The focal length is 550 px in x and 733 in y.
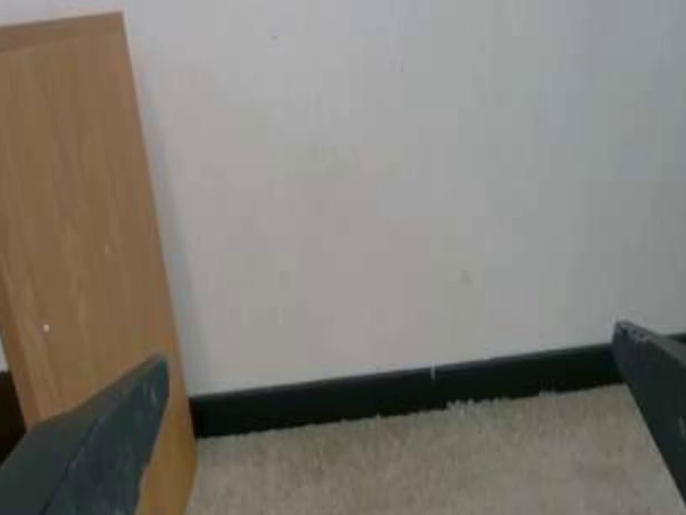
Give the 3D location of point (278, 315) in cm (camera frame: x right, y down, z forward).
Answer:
(-9.4, 6.5, 81.3)

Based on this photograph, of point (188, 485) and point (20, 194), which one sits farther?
point (188, 485)

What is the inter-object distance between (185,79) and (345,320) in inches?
13.14

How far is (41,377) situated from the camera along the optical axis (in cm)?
40.6

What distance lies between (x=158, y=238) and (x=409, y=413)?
1.335 feet

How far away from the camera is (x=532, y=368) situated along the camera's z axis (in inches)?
33.82

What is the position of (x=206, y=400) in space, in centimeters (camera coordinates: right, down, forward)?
(-20.1, 15.8, 80.9)

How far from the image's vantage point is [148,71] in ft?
2.29

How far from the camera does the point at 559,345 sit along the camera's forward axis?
87.2 centimetres

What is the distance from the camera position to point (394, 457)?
0.75 metres

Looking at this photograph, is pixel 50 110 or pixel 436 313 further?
pixel 436 313

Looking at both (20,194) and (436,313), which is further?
(436,313)

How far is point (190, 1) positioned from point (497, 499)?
0.60 meters

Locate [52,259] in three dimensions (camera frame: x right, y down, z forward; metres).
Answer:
(-0.230, 0.001, 0.440)

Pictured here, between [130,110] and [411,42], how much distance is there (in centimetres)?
35.3

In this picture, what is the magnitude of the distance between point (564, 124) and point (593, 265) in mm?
179

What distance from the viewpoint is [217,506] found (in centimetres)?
70.0

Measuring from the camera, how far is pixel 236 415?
817 millimetres

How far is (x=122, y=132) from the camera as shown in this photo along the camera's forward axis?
2.027ft

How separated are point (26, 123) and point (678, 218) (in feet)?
2.79

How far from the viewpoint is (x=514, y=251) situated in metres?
0.82
